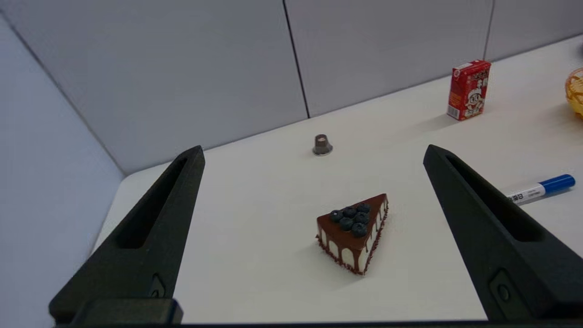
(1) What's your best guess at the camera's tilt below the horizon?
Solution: 36 deg.
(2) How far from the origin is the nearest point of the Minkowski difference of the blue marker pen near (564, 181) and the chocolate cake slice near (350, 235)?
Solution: 0.142 m.
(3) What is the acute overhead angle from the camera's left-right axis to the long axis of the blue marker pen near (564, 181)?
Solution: 10 deg.
